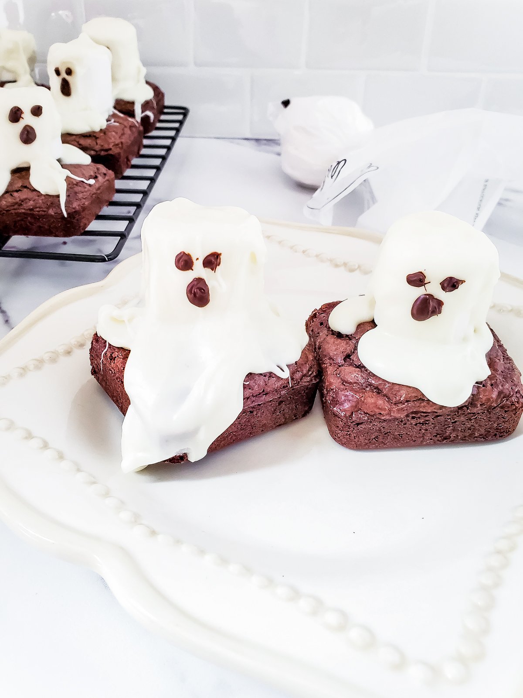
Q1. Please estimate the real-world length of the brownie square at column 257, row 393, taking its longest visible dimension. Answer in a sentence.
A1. My estimate is 0.060 meters.

